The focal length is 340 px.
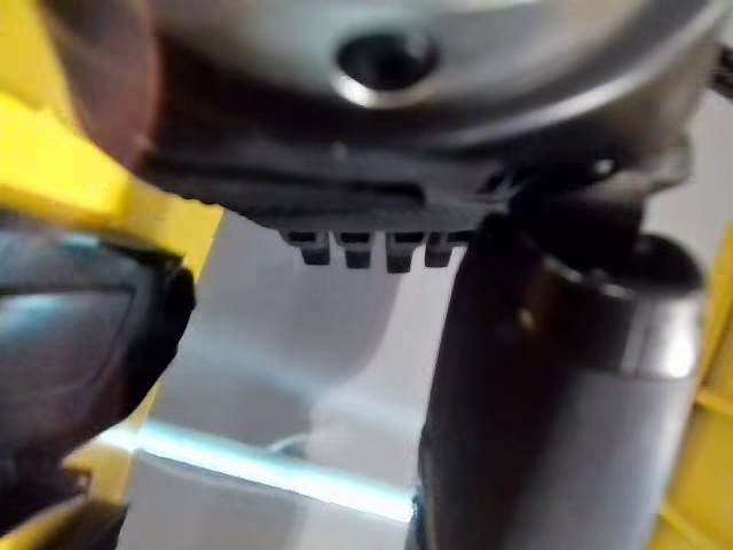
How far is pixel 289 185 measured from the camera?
56 mm

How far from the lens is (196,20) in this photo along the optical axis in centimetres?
3.9

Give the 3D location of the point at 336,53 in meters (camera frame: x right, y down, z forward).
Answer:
(-0.005, -0.030, 0.042)

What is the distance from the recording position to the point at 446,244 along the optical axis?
4.48 inches

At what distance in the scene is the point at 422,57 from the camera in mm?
43

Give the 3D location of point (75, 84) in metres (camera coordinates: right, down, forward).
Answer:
(-0.042, -0.029, 0.046)

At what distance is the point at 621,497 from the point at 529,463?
0.044 feet

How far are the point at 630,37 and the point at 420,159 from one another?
2.6 cm

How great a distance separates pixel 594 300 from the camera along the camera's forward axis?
1.63 inches

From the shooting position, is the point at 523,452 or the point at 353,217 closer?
the point at 523,452

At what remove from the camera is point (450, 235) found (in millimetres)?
101

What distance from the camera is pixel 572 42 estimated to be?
3.8cm

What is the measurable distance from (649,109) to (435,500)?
0.224 ft

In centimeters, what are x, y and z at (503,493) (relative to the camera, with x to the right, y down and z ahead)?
(1.8, 3.0, 5.1)

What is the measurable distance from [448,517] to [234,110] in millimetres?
73

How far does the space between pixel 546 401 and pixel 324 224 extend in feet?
0.216

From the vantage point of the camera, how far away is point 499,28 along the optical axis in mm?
40

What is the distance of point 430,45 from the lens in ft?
0.137

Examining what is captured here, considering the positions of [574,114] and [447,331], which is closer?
[574,114]
